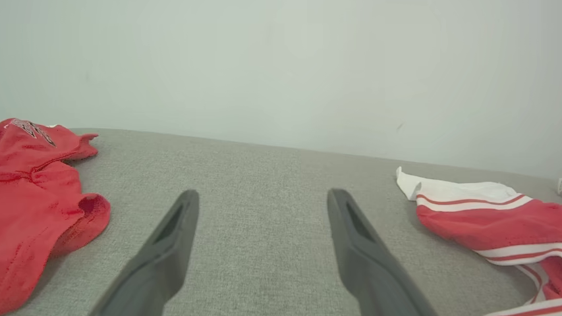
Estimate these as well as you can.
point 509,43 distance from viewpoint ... 58.4 cm
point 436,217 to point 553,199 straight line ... 24.0 cm
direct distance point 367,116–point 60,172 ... 51.5 cm
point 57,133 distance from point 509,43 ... 73.3 cm
